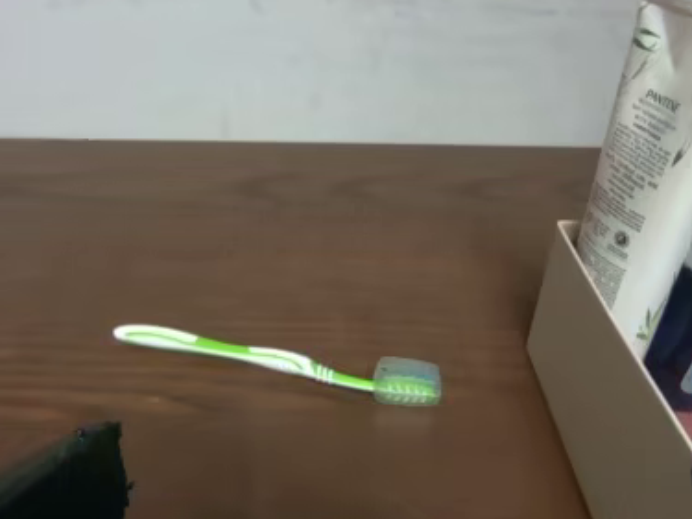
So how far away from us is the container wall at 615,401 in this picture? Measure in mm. 242 mm.
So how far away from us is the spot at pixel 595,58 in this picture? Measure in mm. 574 mm.
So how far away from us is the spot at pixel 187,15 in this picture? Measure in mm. 539 mm.
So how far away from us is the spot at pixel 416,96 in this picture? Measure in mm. 592 mm.
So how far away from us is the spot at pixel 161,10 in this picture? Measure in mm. 535 mm.
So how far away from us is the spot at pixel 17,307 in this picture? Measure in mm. 388 mm.
